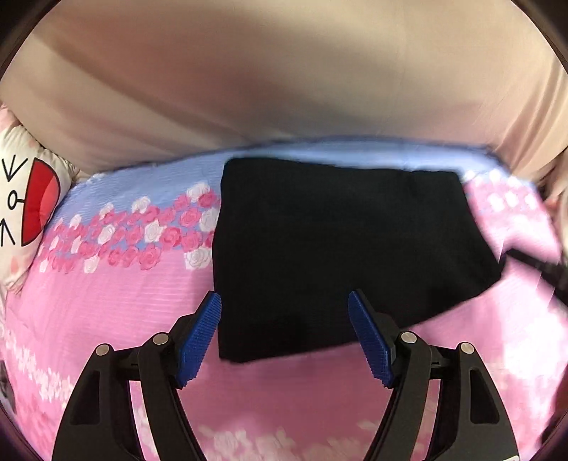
Q: how far away is the surface at (340, 379) from the camera in this shot
A. 16.1cm
B. 8.5cm
A: A.
Q: Is the surface at (254, 124) less than 20cm from the camera?
A. No
B. Yes
A: A.
Q: Does the gap between the lens and the surface at (228, 371) exceed 30cm?
A. Yes
B. No
A: B.
